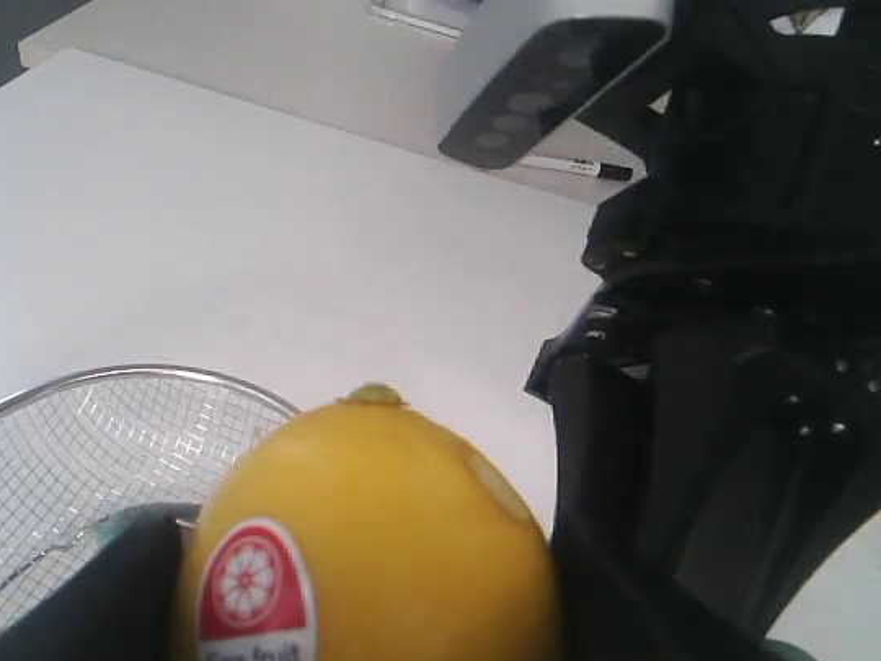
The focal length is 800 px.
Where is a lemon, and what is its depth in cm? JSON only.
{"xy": [394, 603], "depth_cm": 9.4}
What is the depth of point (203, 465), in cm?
41.7
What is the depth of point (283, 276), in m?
0.60
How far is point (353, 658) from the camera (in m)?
0.09
